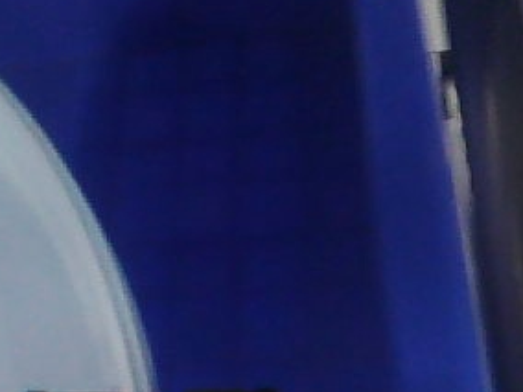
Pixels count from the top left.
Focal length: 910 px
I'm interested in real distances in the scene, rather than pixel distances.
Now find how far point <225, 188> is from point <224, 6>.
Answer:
roughly 100 millimeters
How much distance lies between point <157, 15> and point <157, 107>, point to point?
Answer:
roughly 49 millimeters
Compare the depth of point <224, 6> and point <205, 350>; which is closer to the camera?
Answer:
point <205, 350>
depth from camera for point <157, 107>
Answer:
roughly 482 millimeters
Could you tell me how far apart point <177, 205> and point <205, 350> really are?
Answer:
roughly 81 millimeters
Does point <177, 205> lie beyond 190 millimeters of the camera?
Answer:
yes
